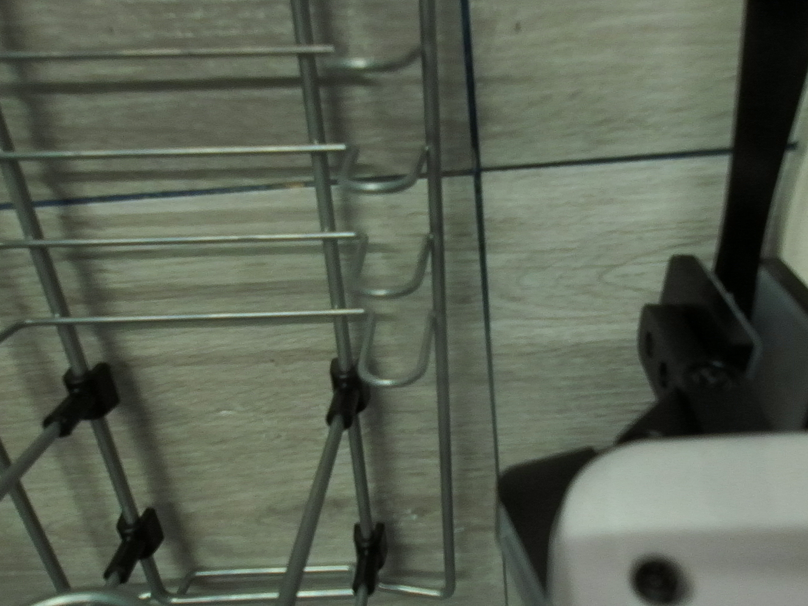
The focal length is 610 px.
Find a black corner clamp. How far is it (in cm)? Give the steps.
Location: (91, 398)
Opposite edges: (64, 374), (88, 419)
Span in pixels = √((88 - 64)² + (419 - 374)²) = 51 px
Actual span ≈ 1.7 cm
Distance from the camera = focal length × actual span / span in pixels = 610 × 1.7 / 51 = 20.3 cm
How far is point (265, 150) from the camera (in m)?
0.17
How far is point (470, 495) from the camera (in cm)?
25.2
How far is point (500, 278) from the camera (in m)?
0.21
